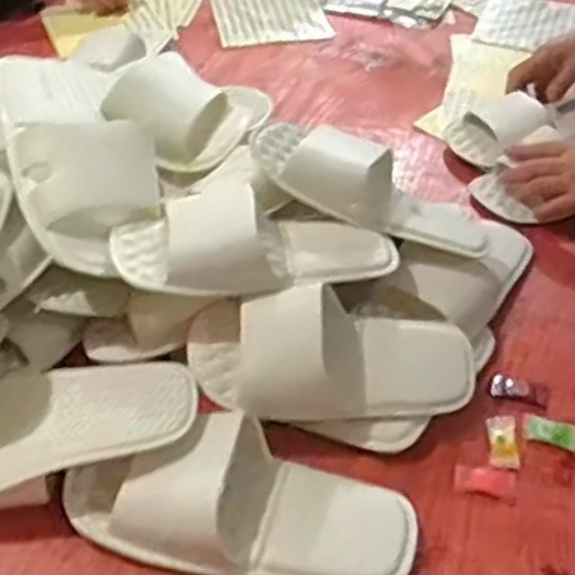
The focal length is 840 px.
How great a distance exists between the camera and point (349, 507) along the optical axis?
62.5cm

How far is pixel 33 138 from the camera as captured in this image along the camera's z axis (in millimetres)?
712

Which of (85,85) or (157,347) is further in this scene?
(85,85)

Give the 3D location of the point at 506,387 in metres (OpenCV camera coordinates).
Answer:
(0.183, 0.082, 0.700)

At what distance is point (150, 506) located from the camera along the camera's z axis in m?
0.611

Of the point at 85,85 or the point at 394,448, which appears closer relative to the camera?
the point at 394,448

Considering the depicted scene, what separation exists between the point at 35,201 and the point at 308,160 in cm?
22.1

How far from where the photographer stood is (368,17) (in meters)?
1.146

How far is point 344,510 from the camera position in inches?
24.58

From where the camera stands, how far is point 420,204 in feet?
2.467

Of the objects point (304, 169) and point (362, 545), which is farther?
point (304, 169)

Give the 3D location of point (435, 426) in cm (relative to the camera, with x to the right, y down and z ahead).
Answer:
(11.9, 10.9, 67.7)

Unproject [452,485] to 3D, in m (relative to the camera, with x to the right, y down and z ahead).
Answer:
(0.125, 0.147, 0.642)

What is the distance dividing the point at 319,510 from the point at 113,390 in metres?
0.174

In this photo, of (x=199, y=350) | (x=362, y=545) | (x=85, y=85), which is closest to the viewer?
(x=362, y=545)

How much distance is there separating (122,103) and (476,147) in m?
0.385

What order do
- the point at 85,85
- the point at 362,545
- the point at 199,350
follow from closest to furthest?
1. the point at 362,545
2. the point at 199,350
3. the point at 85,85

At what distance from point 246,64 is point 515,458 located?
637 millimetres

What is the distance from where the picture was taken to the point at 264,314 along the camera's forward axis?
25.76 inches

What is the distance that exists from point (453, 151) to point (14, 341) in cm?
49.2

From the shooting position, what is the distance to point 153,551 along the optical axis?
0.603 meters

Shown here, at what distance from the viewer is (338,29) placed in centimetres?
111.7

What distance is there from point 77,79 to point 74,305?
0.820 feet
